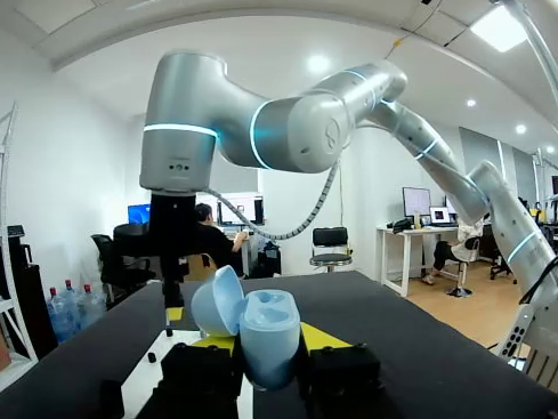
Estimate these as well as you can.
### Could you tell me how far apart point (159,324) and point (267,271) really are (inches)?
About 86.9 inches apart.

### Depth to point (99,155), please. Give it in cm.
The depth is 217.7 centimeters.

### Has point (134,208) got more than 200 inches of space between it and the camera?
no

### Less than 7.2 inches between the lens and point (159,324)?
no

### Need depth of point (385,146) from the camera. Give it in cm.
278.3 centimeters from the camera.

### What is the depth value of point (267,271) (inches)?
About 99.7 inches from the camera.

